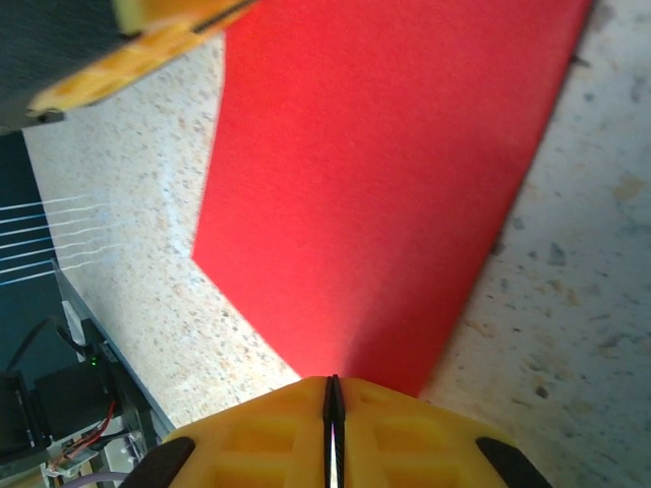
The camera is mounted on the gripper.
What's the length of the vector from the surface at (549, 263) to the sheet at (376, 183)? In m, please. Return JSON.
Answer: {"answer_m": 0.04}
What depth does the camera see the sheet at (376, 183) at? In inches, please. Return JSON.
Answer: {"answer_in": 3}
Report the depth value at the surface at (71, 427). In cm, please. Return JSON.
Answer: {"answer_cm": 36}
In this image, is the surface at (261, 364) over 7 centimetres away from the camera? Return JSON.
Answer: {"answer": true}
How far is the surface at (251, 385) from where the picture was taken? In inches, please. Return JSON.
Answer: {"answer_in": 7}
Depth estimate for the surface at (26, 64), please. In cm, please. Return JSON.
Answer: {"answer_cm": 7}
